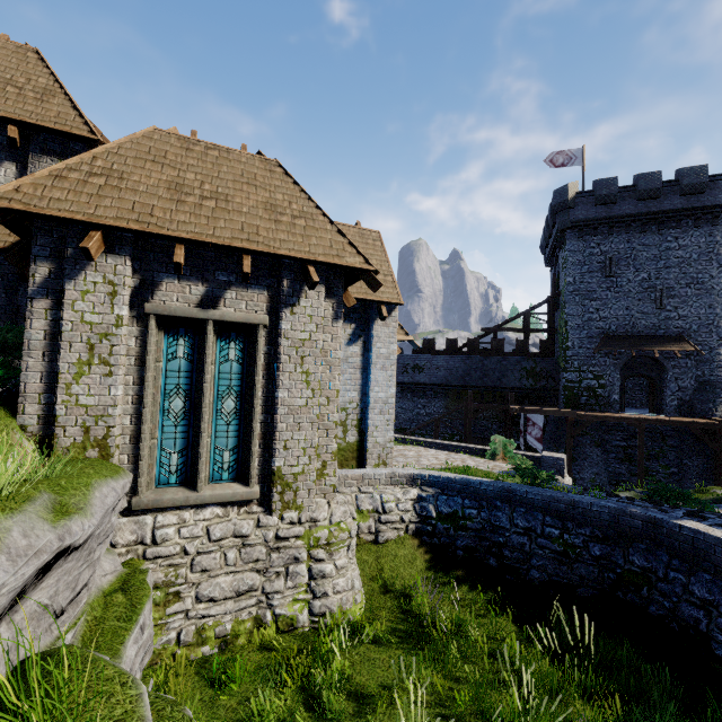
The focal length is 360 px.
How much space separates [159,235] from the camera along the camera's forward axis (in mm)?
6750

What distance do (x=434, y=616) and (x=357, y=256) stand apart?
8234 millimetres

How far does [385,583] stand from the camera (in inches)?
354

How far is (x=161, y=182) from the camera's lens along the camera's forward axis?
7.59 metres

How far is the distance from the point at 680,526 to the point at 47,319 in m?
13.0

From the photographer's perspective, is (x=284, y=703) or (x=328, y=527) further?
(x=328, y=527)

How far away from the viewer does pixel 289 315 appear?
26.2 feet

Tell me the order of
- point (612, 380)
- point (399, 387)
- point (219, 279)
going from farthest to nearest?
point (399, 387)
point (612, 380)
point (219, 279)

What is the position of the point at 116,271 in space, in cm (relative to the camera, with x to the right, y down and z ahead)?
(-454, -167, 671)

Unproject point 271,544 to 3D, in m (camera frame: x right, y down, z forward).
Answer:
(-1.89, 3.86, 7.59)

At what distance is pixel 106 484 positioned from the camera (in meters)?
5.16

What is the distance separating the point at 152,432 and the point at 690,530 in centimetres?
1102

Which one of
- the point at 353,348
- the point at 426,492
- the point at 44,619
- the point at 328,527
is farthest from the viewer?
the point at 353,348

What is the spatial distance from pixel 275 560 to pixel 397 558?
3.47 metres

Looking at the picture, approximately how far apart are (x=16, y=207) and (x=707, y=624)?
14.1 m

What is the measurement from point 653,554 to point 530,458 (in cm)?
997

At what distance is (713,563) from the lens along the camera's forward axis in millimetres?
6957

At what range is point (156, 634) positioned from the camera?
6.50 metres

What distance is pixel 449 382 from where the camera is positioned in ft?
105

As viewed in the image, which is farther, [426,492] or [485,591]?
[426,492]

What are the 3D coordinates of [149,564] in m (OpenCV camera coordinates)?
(-3.84, 3.69, 6.55)

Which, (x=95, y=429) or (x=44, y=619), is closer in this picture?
(x=44, y=619)

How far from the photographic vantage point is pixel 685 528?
7414 mm
